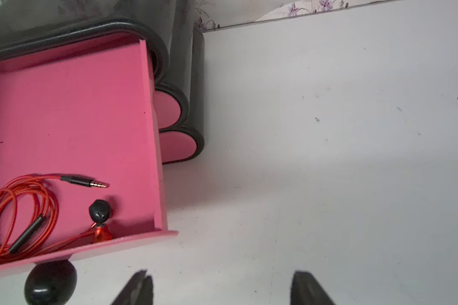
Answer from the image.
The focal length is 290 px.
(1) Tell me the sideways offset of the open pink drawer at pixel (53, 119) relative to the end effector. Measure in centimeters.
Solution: Looks like 15 centimeters to the left.
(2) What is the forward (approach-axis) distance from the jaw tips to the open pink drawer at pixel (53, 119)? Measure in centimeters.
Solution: 17 centimeters along the approach axis.
